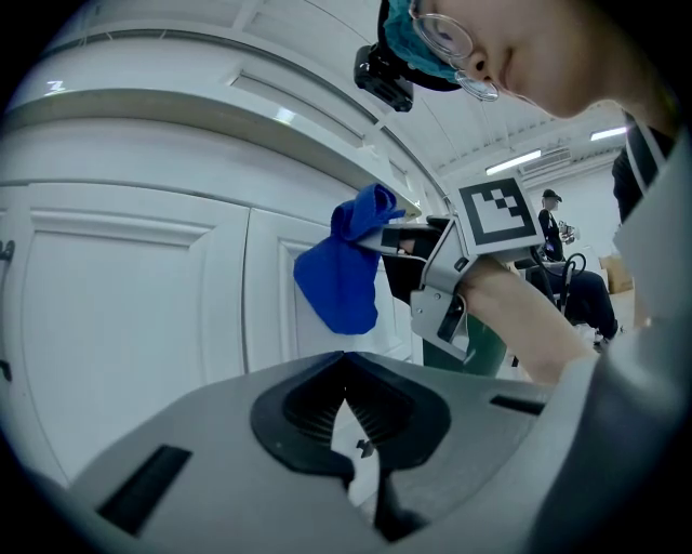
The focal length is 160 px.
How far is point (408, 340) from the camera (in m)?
0.303
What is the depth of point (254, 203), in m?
0.151
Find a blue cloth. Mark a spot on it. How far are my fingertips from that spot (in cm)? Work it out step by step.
Where the fingertips would meet: pixel (357, 349), depth ≈ 11.0 cm
Blue cloth: pixel (335, 274), depth ≈ 17.2 cm
Ahead = object depth - fingertip depth = 17.2 - 11.0 = 6.2 cm
Right of the fingertips ≈ -1.9 cm
Down from the fingertips ≈ -5.4 cm
Straight-line distance = sqrt(ahead^2 + right^2 + down^2) = sqrt(6.2^2 + (-1.9)^2 + (-5.4)^2) = 8.4 cm
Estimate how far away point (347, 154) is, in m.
0.203
